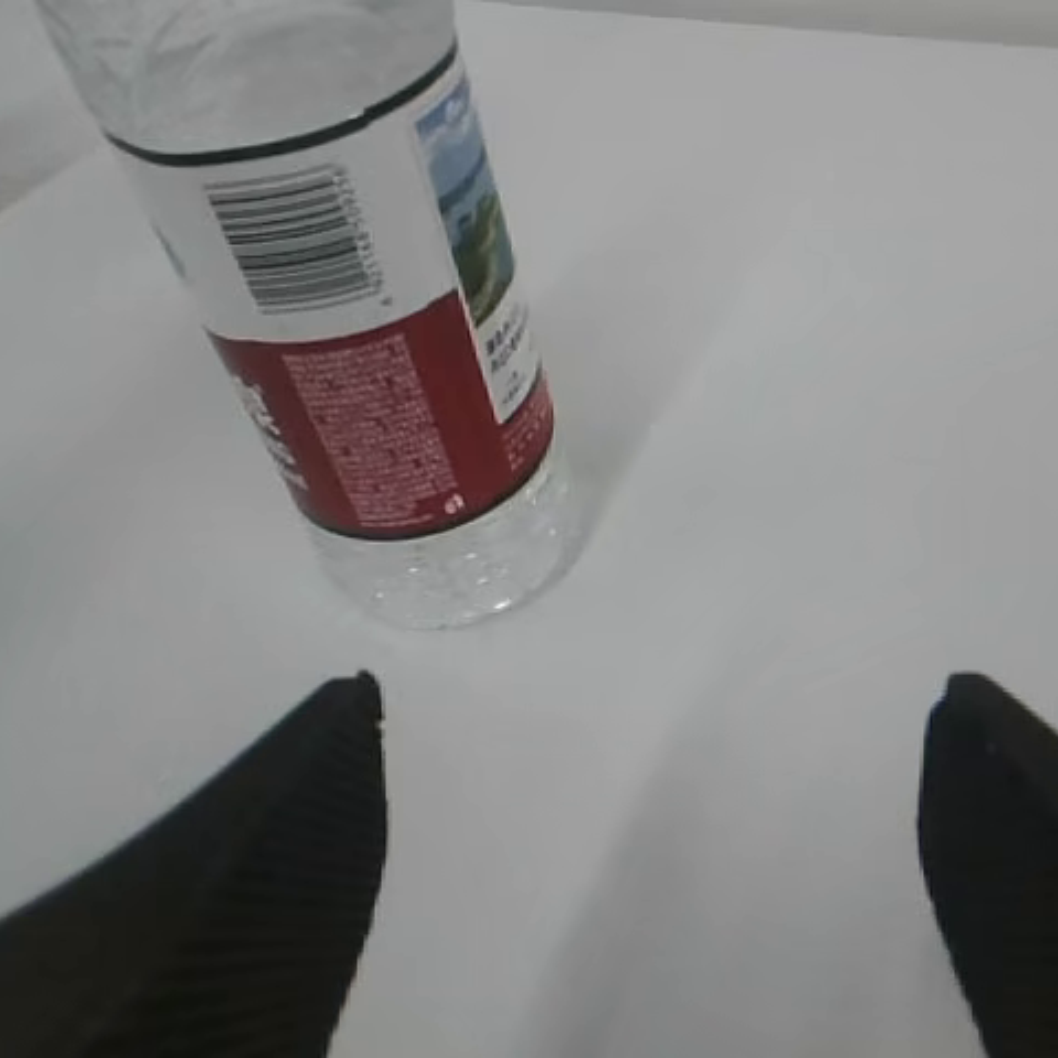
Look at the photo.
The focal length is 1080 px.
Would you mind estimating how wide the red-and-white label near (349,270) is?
5.6 cm
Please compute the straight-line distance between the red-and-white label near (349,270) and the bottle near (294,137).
2.3 cm
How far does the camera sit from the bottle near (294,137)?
16.8 cm
